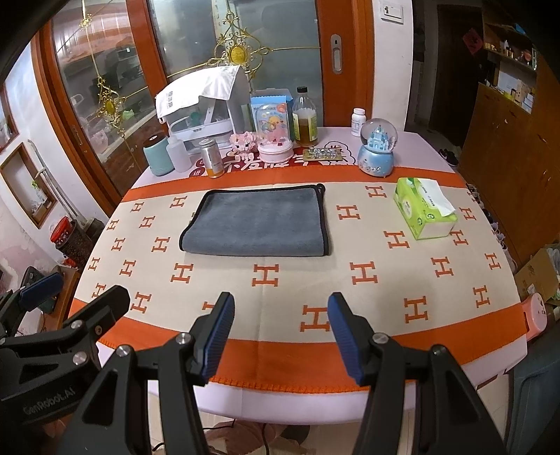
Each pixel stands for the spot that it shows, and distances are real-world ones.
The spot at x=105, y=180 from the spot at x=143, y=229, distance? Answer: 98.2 centimeters
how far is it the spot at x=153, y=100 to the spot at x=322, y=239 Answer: 89.2 centimeters
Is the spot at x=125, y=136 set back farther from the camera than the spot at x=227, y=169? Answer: yes
